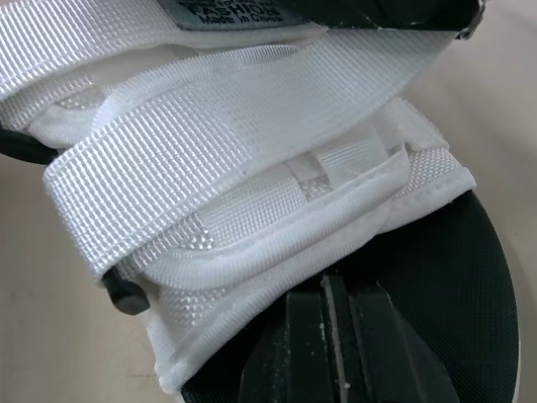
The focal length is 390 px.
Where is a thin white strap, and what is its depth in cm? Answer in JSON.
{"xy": [183, 147], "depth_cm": 7.9}
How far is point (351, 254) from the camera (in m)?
0.100
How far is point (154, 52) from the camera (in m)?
0.092
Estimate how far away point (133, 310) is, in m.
0.080
